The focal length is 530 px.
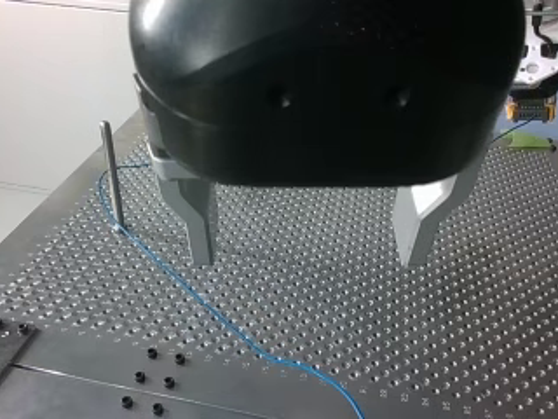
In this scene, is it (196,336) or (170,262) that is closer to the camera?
(196,336)

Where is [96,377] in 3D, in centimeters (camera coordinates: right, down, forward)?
(-17.9, 16.5, 51.3)

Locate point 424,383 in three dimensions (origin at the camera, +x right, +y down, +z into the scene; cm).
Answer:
(14.7, 17.5, 53.3)

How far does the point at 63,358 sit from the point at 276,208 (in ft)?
1.190

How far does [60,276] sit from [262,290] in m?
0.243

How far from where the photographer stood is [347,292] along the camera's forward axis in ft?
2.095

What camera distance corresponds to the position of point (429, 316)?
0.613 metres

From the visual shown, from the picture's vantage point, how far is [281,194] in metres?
0.810

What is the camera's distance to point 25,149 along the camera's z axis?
6.157ft

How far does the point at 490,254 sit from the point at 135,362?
18.90 inches

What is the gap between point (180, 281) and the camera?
0.636 meters

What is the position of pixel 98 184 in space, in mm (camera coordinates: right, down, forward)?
(-275, -38, 805)

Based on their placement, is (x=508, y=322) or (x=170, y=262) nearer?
(x=508, y=322)

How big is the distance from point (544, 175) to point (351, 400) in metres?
0.603

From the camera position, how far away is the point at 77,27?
1.571 meters

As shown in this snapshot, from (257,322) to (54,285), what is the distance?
0.243 metres

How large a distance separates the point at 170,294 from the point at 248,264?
0.108 metres

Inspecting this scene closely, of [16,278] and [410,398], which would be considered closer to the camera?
[410,398]

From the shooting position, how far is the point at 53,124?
1796 millimetres

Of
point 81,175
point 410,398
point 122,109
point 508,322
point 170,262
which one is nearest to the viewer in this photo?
point 410,398

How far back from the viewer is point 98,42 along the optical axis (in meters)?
1.588

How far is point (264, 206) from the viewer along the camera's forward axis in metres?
0.781

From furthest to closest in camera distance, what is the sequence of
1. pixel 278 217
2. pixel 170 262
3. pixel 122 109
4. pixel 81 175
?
pixel 122 109 → pixel 81 175 → pixel 278 217 → pixel 170 262
